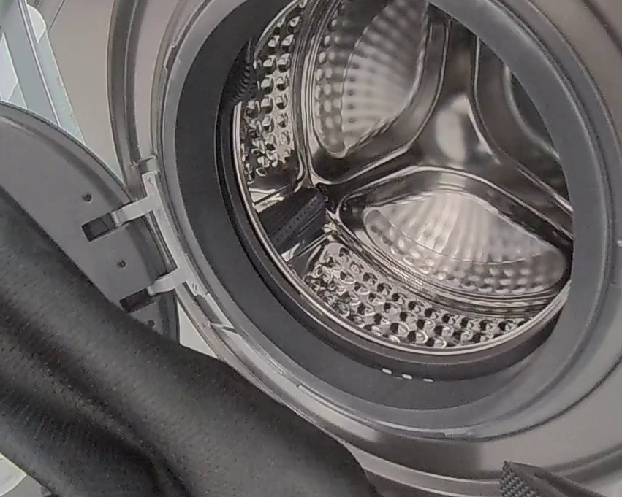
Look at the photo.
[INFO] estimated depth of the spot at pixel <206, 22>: 20.2 cm
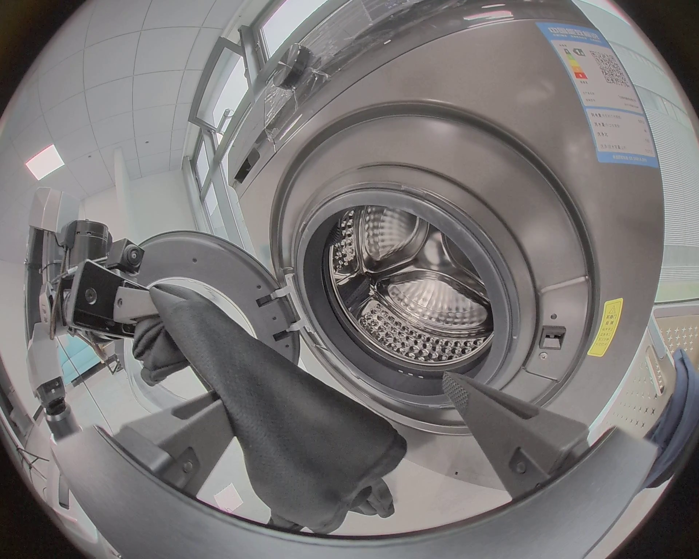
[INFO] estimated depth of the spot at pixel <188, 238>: 26.4 cm
